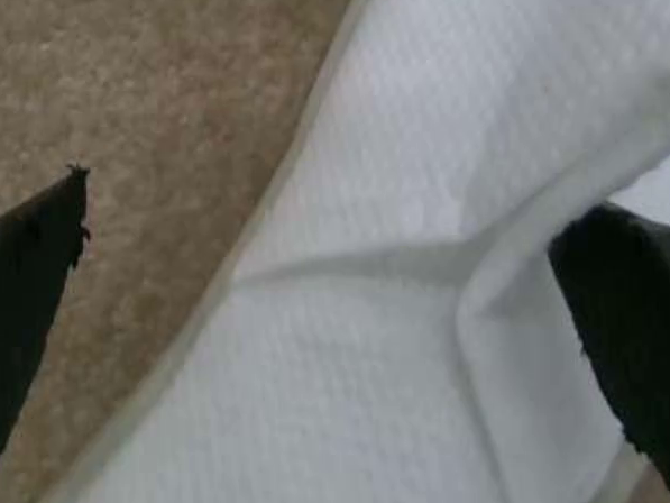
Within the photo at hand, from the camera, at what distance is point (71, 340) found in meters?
0.153

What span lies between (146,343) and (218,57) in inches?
2.82

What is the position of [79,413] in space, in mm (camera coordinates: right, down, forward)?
(-72, 35, 149)

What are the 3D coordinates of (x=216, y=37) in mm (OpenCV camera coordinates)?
(-39, -53, 174)

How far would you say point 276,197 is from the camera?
160mm

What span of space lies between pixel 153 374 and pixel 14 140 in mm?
78

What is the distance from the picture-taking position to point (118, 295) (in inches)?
6.15

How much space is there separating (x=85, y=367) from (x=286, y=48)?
9.5cm

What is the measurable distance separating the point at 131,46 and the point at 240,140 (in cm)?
4.8

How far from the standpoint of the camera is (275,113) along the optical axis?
16.8 centimetres

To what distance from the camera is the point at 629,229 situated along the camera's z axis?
10.2 cm

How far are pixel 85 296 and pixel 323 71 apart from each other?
8.9 centimetres

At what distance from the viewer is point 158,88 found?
0.170 meters

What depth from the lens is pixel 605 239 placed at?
108 millimetres

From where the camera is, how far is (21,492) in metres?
0.145

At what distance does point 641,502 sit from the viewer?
0.141 meters

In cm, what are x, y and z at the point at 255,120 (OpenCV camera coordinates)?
(-2.5, -3.1, 16.7)
